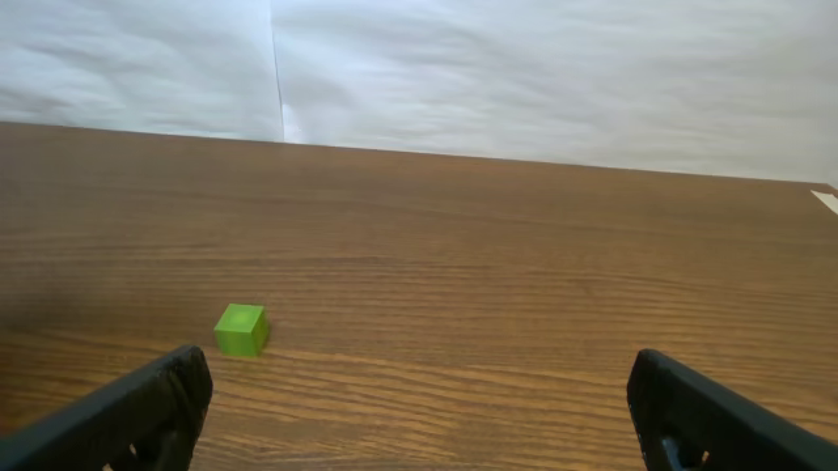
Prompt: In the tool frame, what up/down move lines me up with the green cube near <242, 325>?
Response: 12.4 centimeters down

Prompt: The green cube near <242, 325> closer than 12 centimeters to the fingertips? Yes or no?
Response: No

